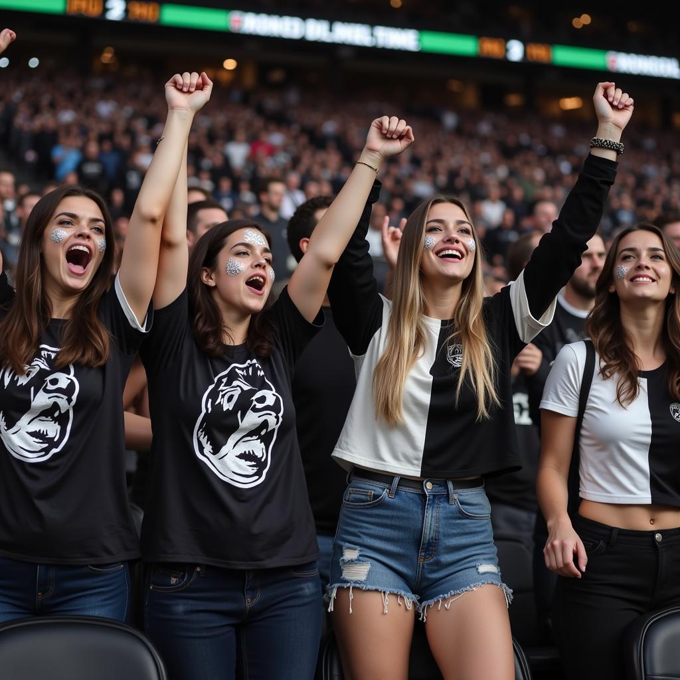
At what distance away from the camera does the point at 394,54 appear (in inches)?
864

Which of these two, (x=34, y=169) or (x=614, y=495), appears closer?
(x=614, y=495)

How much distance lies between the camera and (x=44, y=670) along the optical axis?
208 cm

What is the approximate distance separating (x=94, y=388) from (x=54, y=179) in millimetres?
10632

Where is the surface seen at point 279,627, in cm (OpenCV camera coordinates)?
(-16, 74, 236)

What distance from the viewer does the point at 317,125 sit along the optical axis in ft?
62.2

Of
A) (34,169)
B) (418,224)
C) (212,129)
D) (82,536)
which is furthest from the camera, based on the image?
(212,129)

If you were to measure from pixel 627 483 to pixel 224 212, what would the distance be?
6.90ft

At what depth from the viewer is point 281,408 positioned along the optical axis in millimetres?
2469

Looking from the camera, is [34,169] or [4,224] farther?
[34,169]

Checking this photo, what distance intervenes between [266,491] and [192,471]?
200mm

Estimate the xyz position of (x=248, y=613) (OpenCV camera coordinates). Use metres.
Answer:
(-0.24, 0.70, 2.35)

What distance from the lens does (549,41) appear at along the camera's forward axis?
22297 millimetres

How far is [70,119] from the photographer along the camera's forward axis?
46.3ft

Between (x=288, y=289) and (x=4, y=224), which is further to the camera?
(x=4, y=224)

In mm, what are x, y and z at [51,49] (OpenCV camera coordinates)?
(-6990, -7038, 22094)

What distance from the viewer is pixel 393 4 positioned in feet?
79.4

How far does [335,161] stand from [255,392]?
13.4m

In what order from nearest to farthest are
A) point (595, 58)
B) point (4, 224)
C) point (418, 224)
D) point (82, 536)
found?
point (82, 536)
point (418, 224)
point (4, 224)
point (595, 58)

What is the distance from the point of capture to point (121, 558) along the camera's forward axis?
235 centimetres

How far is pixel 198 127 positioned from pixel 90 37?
6.92 m

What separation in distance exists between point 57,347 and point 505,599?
139 centimetres

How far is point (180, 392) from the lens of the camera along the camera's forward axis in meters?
2.43
